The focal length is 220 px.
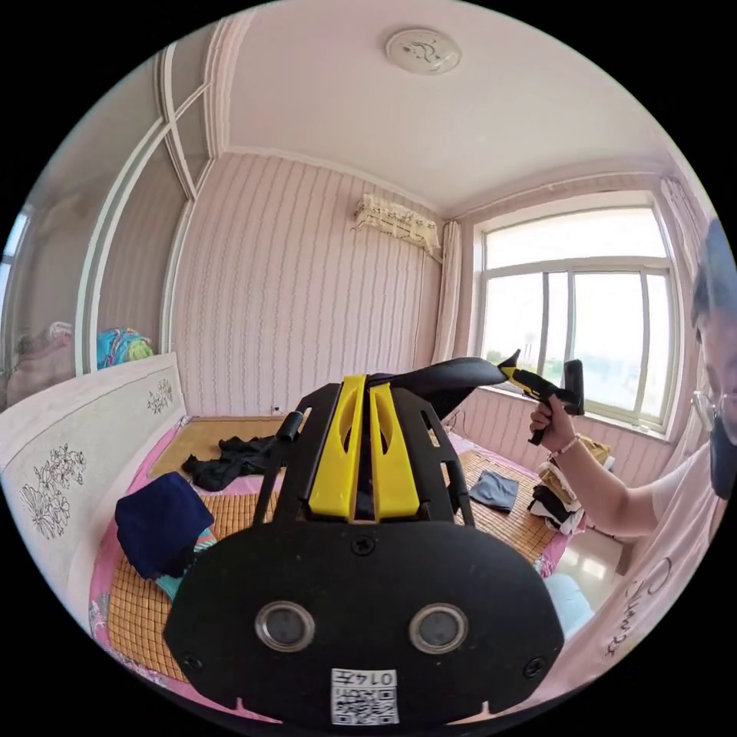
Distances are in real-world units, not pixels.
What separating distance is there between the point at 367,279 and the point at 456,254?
4.139ft

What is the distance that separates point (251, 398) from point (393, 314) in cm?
178.0

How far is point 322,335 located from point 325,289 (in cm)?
46.8

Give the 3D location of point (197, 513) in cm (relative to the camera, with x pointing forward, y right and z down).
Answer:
(46.8, -55.7, 44.0)

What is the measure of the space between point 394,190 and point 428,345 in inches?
80.17

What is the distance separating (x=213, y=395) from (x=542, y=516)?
2.60 m

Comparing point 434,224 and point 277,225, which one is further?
point 434,224

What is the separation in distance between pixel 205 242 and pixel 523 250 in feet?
10.89

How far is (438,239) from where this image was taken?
2476 millimetres

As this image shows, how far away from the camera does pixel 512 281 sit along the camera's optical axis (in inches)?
82.26

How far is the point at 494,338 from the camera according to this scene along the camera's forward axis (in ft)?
7.68

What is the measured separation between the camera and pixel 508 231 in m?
2.02

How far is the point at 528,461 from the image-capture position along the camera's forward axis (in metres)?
1.72

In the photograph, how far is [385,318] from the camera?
2.40m

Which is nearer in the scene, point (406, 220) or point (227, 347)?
point (227, 347)

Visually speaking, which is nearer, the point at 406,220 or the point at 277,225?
the point at 277,225

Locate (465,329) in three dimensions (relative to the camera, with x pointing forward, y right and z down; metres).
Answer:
(2.467, 1.147, -0.568)

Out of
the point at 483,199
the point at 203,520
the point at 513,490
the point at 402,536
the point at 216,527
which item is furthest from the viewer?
the point at 483,199

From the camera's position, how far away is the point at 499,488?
1.03 metres

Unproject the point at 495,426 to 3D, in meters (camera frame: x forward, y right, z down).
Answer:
(2.095, 1.347, 0.545)

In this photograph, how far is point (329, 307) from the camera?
2.10m

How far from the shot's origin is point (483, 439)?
7.255 ft

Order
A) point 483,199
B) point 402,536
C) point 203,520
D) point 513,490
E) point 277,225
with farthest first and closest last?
point 483,199 → point 277,225 → point 513,490 → point 203,520 → point 402,536
